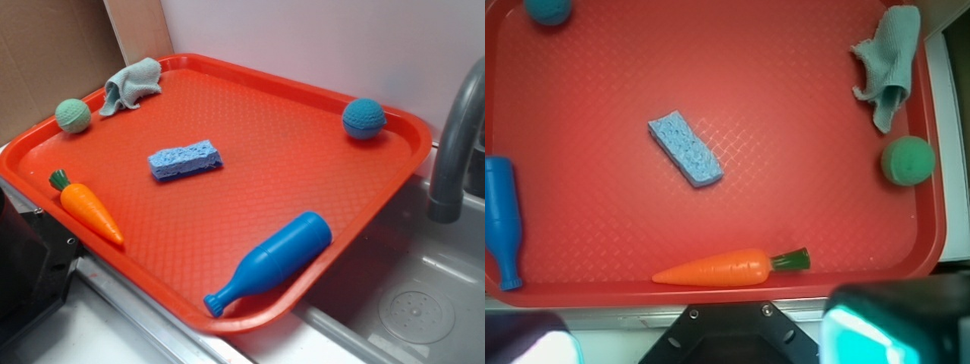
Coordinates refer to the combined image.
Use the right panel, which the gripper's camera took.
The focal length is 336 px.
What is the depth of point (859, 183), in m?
0.292
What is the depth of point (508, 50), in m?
0.293
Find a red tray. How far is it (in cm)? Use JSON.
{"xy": [699, 27], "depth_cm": 29.9}
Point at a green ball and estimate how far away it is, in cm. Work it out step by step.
Position in the image: (906, 160)
Opposite edges: (881, 161), (935, 161)
Apparent span = 935 − 881 = 54 px
True span ≈ 4.2 cm
Depth = focal length × true span ÷ apparent span = 336 × 4.2 ÷ 54 = 26.1 cm
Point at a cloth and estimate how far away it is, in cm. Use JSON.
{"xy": [890, 60], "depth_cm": 27.0}
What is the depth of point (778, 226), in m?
0.288
